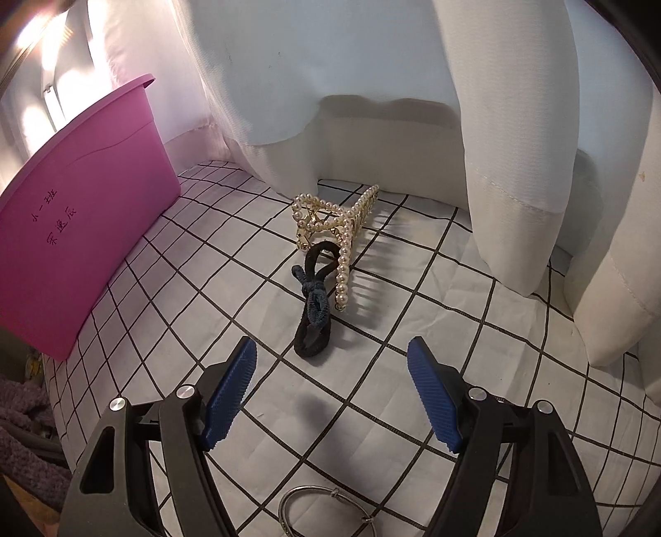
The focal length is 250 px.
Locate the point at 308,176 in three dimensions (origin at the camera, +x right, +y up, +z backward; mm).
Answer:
(-21, 95, -215)

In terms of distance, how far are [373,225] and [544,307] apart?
0.146 m

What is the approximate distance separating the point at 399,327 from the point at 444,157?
0.456 feet

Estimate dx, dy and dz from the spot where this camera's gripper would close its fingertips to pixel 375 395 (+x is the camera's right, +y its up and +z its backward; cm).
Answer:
(2.1, -2.3, 0.6)

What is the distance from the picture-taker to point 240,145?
211 millimetres

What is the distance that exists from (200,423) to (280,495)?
77mm

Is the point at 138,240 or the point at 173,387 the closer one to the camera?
the point at 173,387

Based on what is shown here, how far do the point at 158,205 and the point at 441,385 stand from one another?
0.359m

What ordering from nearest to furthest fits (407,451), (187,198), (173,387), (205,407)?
(205,407) → (407,451) → (173,387) → (187,198)

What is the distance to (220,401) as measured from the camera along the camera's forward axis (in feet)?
0.237

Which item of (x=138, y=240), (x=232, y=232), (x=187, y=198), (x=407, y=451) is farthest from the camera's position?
(x=187, y=198)

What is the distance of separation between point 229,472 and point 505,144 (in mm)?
222

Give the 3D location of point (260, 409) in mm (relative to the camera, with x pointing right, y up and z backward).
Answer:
(-41, -72, -126)

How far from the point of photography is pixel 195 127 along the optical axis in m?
0.306

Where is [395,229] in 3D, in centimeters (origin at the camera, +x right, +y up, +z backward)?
(5.0, 4.1, -19.1)

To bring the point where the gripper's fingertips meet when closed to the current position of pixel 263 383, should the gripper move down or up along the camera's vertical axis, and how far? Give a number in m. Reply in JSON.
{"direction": "down", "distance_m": 0.023}

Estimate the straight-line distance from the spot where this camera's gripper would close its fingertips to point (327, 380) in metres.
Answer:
0.018

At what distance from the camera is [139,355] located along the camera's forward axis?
0.521 feet

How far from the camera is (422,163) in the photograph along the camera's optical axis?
18.7 cm

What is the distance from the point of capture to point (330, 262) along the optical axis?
0.182 meters

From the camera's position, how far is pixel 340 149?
0.726 feet

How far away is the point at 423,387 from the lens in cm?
9.0

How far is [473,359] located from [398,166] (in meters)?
0.167

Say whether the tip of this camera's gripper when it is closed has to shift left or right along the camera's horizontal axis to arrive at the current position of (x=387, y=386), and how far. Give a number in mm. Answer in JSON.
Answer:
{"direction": "right", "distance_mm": 28}

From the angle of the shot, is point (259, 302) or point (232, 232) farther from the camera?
point (232, 232)

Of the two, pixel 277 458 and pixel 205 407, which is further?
pixel 277 458

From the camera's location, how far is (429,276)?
0.525 ft
